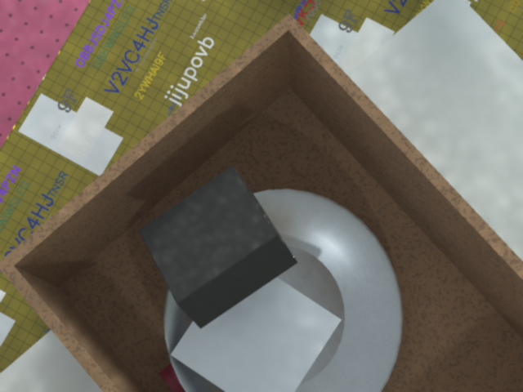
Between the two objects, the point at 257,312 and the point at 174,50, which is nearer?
the point at 257,312

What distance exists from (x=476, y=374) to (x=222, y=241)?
290mm

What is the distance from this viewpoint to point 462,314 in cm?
101.8

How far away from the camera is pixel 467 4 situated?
3.523 ft

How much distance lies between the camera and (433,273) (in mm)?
1025

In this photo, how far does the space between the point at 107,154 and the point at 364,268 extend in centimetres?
26.1

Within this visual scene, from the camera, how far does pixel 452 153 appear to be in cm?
104.8

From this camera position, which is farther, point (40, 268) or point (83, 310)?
point (83, 310)

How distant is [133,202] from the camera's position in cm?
97.9

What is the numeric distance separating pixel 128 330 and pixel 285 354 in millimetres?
177

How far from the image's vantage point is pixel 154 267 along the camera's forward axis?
1.03 meters

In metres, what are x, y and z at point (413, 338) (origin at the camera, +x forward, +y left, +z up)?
(1.015, -0.136, -0.127)

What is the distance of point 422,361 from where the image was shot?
1.01 m

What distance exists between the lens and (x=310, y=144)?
1.05 meters

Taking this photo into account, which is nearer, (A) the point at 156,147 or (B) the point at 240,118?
(A) the point at 156,147

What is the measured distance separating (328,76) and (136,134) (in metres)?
0.24

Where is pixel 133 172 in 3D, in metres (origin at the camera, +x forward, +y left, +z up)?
(0.904, 0.101, 0.018)
